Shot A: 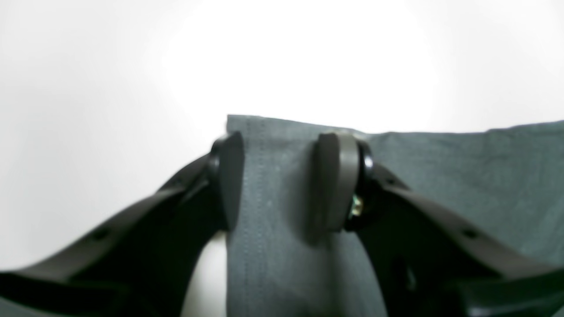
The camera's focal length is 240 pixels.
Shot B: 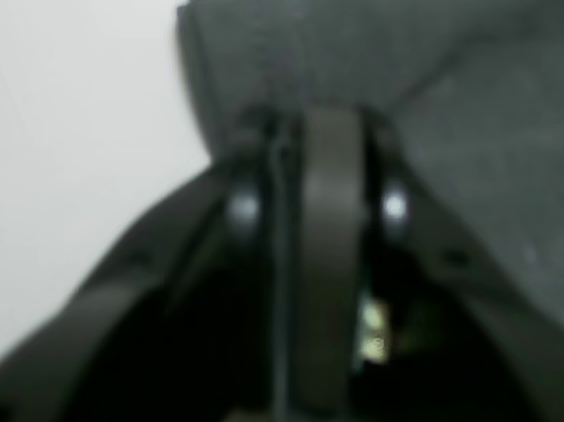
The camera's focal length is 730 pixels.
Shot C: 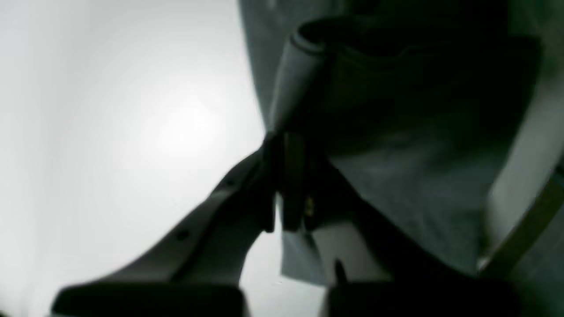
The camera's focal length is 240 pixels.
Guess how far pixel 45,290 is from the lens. 278 mm
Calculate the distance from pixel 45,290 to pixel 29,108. 253 mm
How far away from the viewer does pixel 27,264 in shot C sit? 252 mm
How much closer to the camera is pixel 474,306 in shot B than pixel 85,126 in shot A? 38 mm
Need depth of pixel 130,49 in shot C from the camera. 135 mm
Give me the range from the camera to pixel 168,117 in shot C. 154 mm
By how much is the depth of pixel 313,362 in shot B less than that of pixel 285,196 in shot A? 20 mm
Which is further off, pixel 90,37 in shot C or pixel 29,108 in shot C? pixel 29,108 in shot C
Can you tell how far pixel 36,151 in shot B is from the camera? 140 mm
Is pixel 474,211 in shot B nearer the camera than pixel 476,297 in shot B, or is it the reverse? pixel 476,297 in shot B
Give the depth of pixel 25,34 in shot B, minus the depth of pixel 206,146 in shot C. -29 mm
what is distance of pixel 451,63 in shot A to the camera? 134 mm
